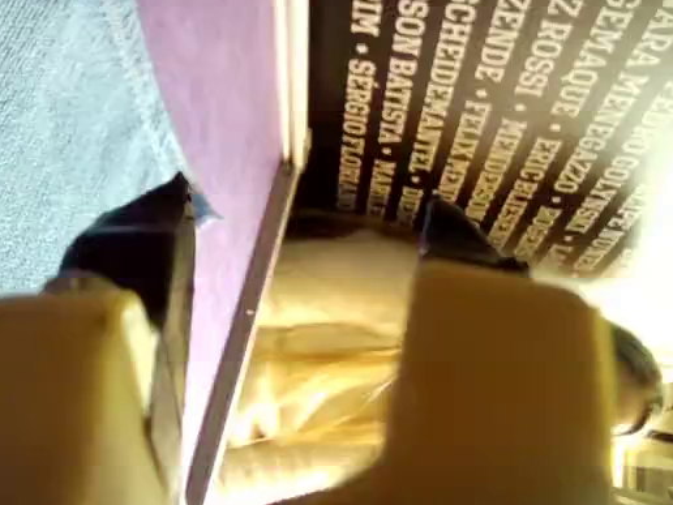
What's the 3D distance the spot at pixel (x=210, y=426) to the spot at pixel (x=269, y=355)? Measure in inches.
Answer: 10.2
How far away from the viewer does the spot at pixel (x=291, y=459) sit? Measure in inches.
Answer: 38.3
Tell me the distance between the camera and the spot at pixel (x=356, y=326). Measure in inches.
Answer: 36.4
